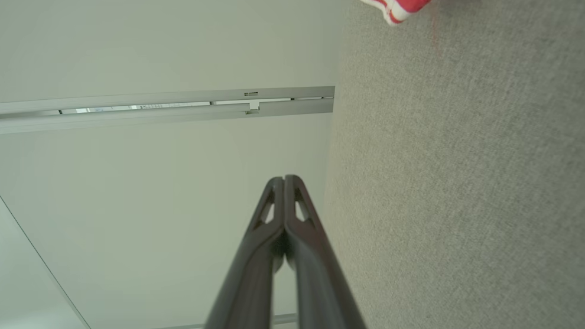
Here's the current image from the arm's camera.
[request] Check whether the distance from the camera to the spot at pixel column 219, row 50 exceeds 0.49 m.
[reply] yes
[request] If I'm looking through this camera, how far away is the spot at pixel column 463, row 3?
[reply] About 17.0 cm from the camera.
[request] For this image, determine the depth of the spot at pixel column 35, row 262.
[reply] It's 79.7 cm away.
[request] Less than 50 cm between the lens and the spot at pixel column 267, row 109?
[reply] no
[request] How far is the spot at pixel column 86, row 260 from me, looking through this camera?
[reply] 82.4 cm, roughly.
